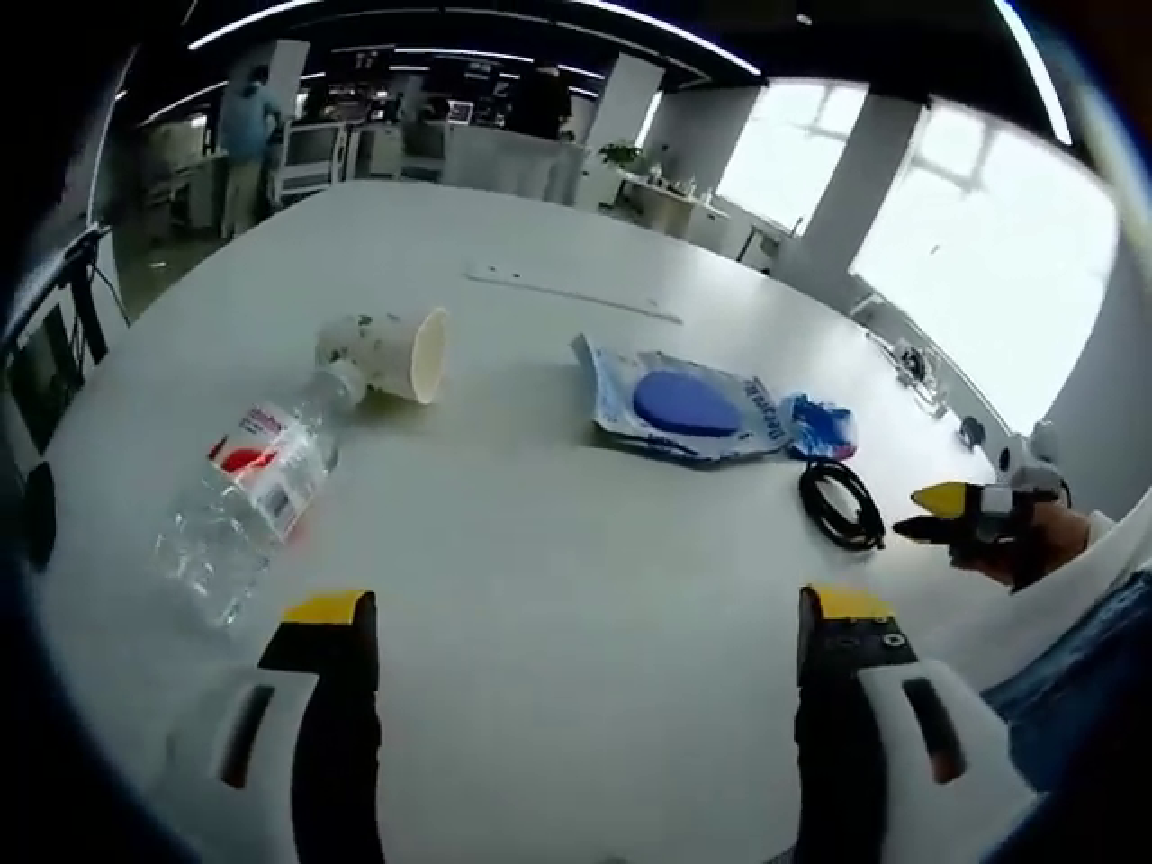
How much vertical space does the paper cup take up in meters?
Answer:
approximately 0.066 metres
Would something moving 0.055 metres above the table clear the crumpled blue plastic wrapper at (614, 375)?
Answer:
yep
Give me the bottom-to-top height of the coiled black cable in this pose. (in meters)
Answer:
approximately 0.018 metres
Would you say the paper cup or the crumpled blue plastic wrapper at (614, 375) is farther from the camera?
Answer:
the crumpled blue plastic wrapper
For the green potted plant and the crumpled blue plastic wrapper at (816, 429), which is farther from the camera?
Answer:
the green potted plant
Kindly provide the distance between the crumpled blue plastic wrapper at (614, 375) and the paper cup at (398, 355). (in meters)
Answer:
approximately 0.188 metres
